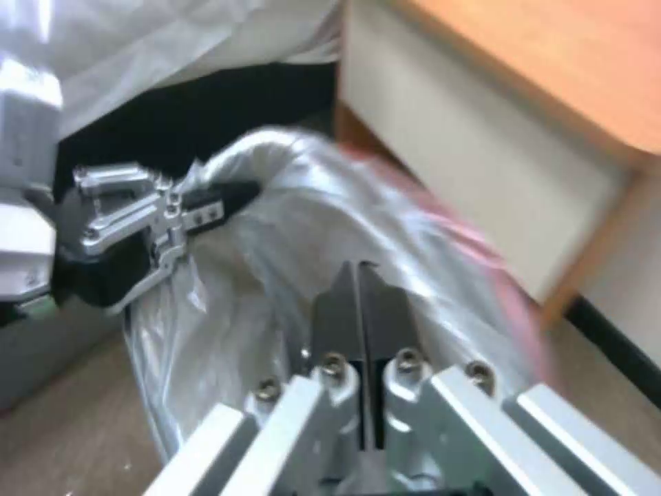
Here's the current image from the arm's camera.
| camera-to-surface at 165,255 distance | 19.7 centimetres. |
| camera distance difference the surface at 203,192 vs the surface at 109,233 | 4.3 centimetres. |
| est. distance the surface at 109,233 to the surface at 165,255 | 3.0 centimetres. |
